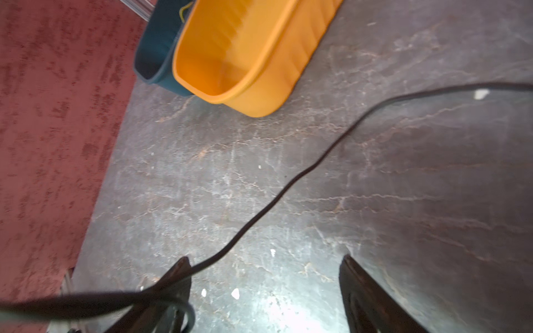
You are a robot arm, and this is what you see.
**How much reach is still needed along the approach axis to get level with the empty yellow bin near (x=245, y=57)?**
I'd say 226 mm.

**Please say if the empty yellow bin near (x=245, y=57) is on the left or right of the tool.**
The answer is left.

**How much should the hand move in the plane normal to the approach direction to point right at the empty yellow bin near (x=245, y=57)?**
Move the gripper 21 mm left and 91 mm up.

